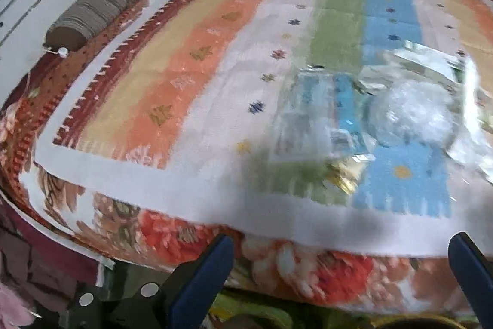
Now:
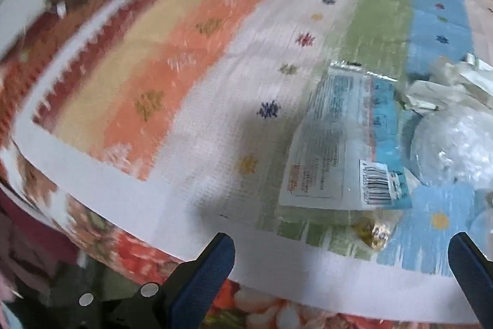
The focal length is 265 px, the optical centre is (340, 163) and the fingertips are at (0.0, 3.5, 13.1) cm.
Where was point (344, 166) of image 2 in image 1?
[316, 136]
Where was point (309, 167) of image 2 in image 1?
[289, 139]
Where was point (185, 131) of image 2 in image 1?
[193, 130]
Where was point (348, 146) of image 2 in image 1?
[317, 122]
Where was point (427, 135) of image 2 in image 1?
[377, 105]
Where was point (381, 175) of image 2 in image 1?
[343, 137]
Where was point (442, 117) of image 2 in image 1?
[387, 90]
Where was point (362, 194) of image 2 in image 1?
[330, 150]
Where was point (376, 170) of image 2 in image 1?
[340, 134]
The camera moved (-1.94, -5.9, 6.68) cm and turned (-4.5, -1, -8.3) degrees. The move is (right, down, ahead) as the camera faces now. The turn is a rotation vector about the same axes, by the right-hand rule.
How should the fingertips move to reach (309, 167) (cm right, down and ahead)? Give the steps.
Same point in image 1: (289, 139)
Lens distortion: small
With the camera's turn undone = (289, 139) rotated by (4.5, 1, 8.3) degrees = (299, 111)
Parallax in y = 111 - 167 = -56 px
Pixels from centre = 111 - 163 = -52 px
Depth = (focal length · move down - pixels from centre · move ahead) / parallax = (265 · (-5.9) - (-52) · 6.68) / (-56) = (-1563.5 - (-347.36)) / (-56) = -1216.14 / (-56) = 21.7 cm
Right of the camera = (x - centre x) · depth / focal length = (309 - 340) · 21.7 / 265 = -2.5 cm
Down from the camera = (y - centre y) · depth / focal length = (167 - 163) · 21.7 / 265 = 0.3 cm
Offset = (right, down, depth) - fingertips = (-2.5, 0.3, 21.7) - (0.0, 3.5, 13.1) = (-2.5, -3.2, 8.6) cm
Between the fingers? no
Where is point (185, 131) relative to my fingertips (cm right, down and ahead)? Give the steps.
Same point in image 1: (193, 130)
Lens distortion: too large to triangulate
Estimated depth ≈ 22.4 cm
Right of the camera ≈ -15.1 cm
Down from the camera ≈ -3.1 cm
Offset = (right, down, depth) - fingertips = (-15.1, -3.1, 22.4) - (0.0, 3.5, 13.1) = (-15.1, -6.6, 9.3) cm
Between the fingers? no
